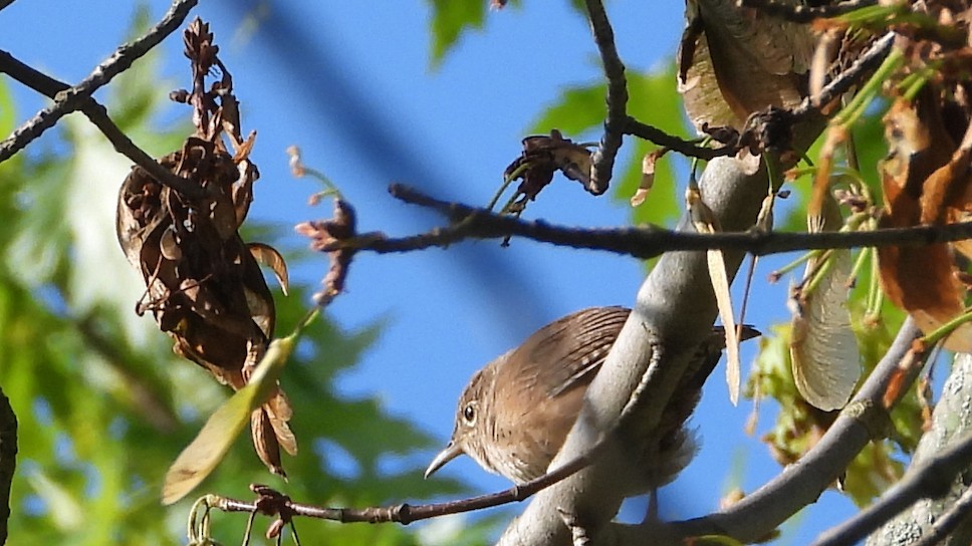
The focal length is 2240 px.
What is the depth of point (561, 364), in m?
0.63
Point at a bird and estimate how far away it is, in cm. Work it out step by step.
Location: (554, 396)
Edge pixels: (456, 421), (757, 334)
Size in the image = √((757 − 456)² + (421 − 334)²) = 313 px
True size ≈ 9.0 cm
Distance = focal length × true size ÷ size in the image = 2240 × 9.0 ÷ 313 = 64.4 cm
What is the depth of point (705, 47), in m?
0.41
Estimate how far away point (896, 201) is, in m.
0.35
